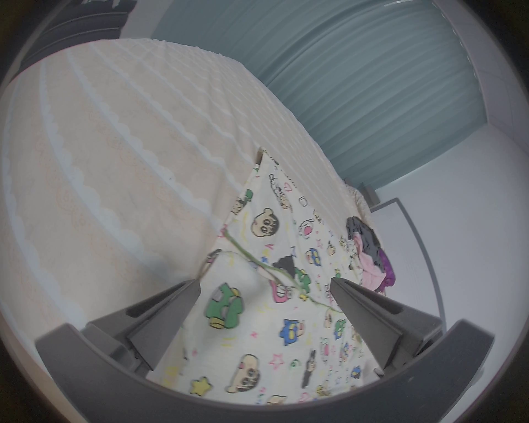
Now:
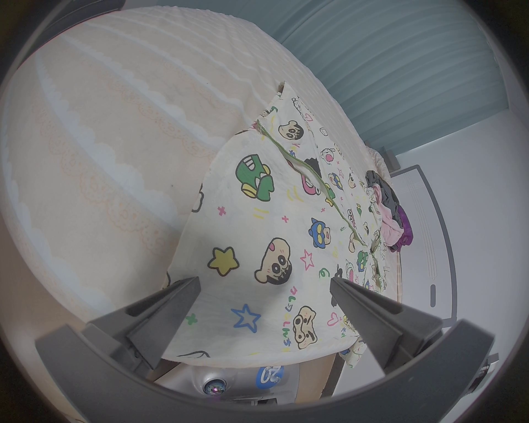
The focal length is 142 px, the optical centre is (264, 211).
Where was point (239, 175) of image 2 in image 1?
[208, 313]
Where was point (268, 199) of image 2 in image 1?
[236, 324]
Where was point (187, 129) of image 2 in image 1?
[147, 264]
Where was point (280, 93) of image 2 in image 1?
[258, 166]
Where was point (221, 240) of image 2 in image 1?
[196, 375]
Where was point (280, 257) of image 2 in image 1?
[249, 370]
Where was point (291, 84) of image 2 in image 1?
[271, 144]
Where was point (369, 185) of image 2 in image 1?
[349, 236]
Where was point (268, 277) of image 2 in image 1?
[238, 388]
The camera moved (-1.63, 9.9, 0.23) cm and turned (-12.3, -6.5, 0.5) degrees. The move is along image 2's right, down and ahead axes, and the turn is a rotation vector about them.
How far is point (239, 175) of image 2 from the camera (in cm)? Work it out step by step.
Match in image 1: (208, 313)
Lens distortion: too large to triangulate
Depth by eye ≈ 12.4 cm
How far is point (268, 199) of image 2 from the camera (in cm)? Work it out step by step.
Match in image 1: (236, 324)
Lens distortion: too large to triangulate
Depth by eye ≈ 14.2 cm
